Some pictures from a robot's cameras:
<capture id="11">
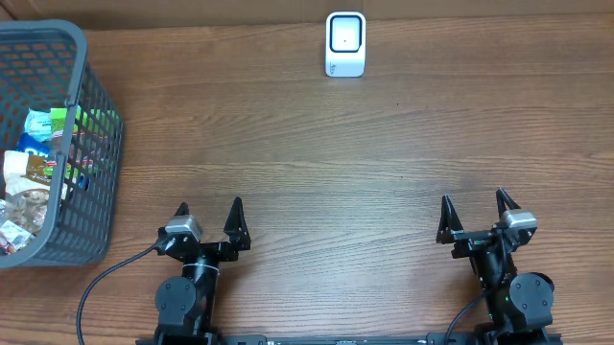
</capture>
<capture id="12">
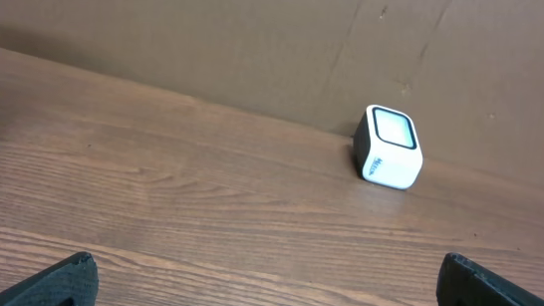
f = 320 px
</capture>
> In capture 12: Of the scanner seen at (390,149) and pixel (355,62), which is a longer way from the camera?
Pixel (355,62).
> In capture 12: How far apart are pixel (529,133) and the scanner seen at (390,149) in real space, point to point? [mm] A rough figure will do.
~391 mm.
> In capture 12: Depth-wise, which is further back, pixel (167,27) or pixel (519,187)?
Pixel (519,187).
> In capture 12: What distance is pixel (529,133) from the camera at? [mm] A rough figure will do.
~676 mm.
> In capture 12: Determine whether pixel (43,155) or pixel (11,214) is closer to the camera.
Pixel (11,214).
